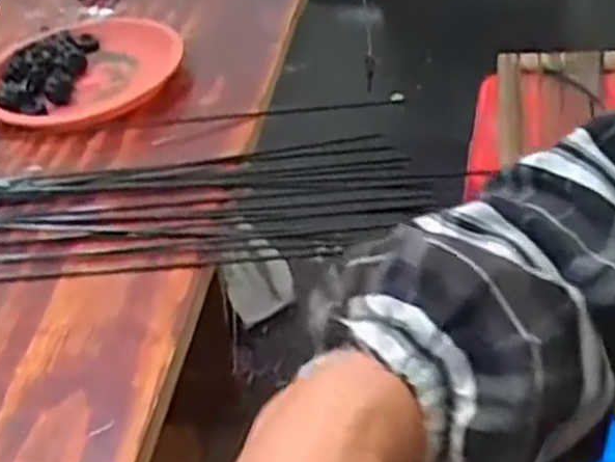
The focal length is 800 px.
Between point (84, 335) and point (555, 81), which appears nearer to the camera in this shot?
point (84, 335)

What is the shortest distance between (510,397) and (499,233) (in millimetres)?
65

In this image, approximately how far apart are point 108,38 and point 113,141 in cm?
13.9

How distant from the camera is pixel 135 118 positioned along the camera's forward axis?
0.575 metres

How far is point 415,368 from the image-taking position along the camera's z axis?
22.6 centimetres

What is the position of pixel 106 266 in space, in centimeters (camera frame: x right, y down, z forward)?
(-11.6, 2.0, 46.7)

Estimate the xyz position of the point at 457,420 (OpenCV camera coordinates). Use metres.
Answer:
(0.044, 0.055, 0.230)

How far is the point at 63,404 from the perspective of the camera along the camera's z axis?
0.390m

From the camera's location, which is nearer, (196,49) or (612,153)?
(612,153)

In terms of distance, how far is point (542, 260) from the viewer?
26.1 cm

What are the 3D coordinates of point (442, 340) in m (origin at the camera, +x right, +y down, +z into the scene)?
(0.039, 0.031, 0.229)

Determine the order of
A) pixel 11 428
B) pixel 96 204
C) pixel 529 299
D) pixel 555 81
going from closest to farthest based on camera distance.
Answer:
pixel 529 299, pixel 11 428, pixel 96 204, pixel 555 81

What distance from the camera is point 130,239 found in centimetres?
48.0

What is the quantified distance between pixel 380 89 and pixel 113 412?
5.307ft

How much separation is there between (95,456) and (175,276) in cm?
11.8

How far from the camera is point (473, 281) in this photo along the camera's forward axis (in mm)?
226

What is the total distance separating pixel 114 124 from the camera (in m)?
0.576

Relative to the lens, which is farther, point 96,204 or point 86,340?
point 96,204

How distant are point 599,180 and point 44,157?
0.420m

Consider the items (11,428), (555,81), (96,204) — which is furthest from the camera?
(555,81)

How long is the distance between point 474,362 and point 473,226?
6.0 centimetres

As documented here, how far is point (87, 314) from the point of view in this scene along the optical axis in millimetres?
431

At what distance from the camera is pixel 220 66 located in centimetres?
64.7
